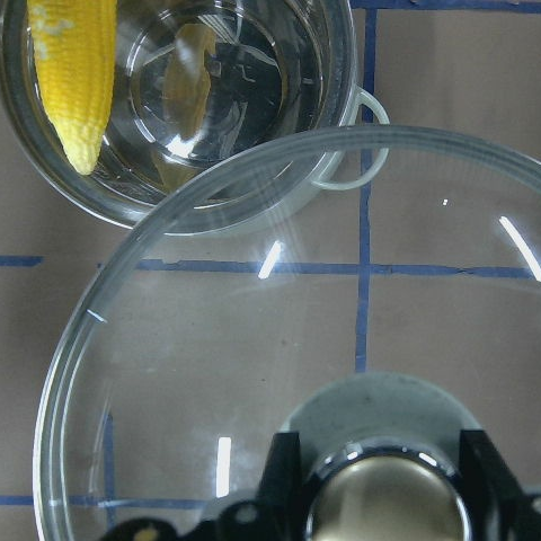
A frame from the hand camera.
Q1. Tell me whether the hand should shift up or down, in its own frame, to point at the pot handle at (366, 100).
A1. up

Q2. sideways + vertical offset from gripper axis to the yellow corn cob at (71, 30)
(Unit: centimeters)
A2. left: 17.2 centimeters and up: 18.2 centimeters

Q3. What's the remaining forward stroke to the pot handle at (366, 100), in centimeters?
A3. 21.9 centimeters

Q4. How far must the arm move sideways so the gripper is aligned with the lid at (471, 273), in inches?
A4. right: 4.3 inches

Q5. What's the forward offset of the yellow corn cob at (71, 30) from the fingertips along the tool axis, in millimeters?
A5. 170 millimeters

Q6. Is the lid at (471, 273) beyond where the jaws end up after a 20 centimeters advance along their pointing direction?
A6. yes

